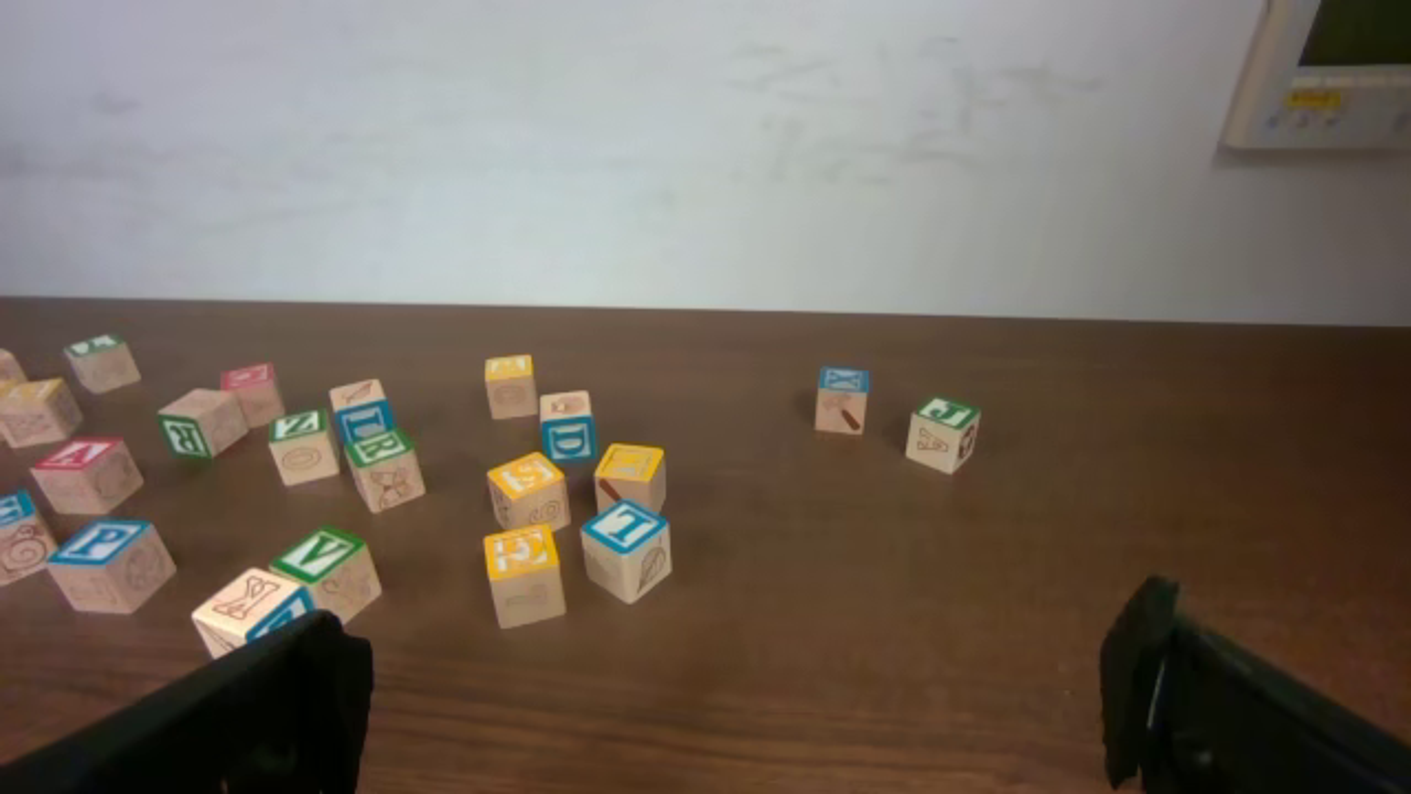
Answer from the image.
[request] If the pale square-edged wooden cube @ (521,552) were turned to face toward the block @ (111,565), which way would it face in the image, right or left?
[reply] Left.
[request] Reading the image from its right edge, does the block @ (111,565) come later than the pale square-edged wooden cube @ (521,552)?
[reply] Yes.
